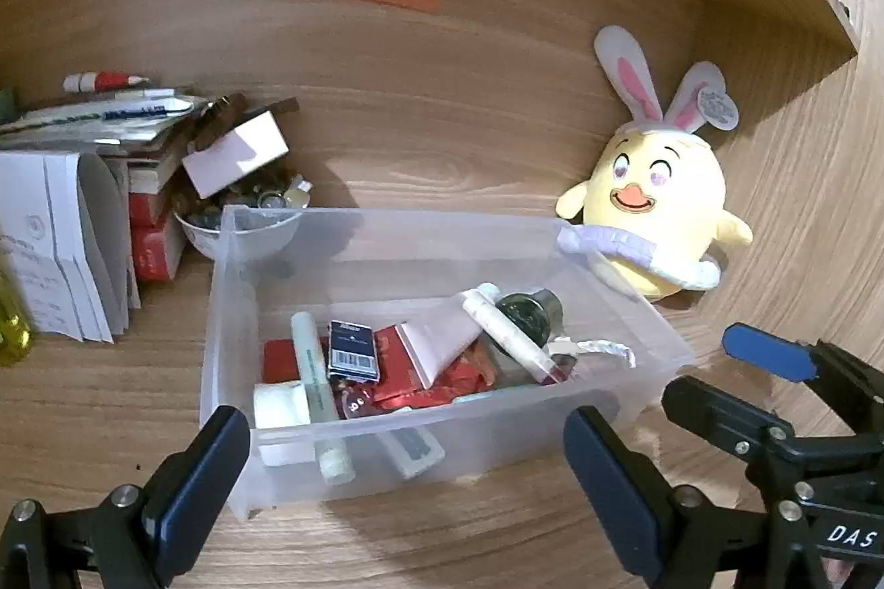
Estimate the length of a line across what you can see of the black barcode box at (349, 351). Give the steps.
Actual size ≈ 2.7 cm
Opposite edges: (329, 351), (376, 351)
Size in the image = 376 - 329 = 47 px
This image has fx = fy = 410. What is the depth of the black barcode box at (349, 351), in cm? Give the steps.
Distance from the camera = focal length × actual size / size in the image = 410 × 2.7 / 47 = 23.6 cm
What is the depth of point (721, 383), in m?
0.300
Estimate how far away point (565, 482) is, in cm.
20.9
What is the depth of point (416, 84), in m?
0.328
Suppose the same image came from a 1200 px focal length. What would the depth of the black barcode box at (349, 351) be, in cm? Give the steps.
Distance from the camera = focal length × actual size / size in the image = 1200 × 2.7 / 47 = 68.9 cm
